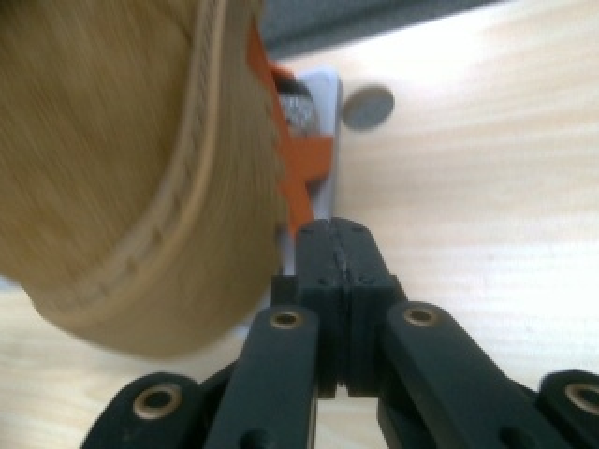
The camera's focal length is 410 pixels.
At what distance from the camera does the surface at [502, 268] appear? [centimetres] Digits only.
27.4
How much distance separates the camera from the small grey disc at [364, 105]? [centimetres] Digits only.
36.5
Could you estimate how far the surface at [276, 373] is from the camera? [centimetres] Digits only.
6.1
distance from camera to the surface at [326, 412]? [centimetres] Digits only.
29.1
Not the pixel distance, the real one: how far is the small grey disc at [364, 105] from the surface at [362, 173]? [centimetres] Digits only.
6.7
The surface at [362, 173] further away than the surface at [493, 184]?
Yes.
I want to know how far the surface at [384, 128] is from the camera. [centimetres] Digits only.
34.8
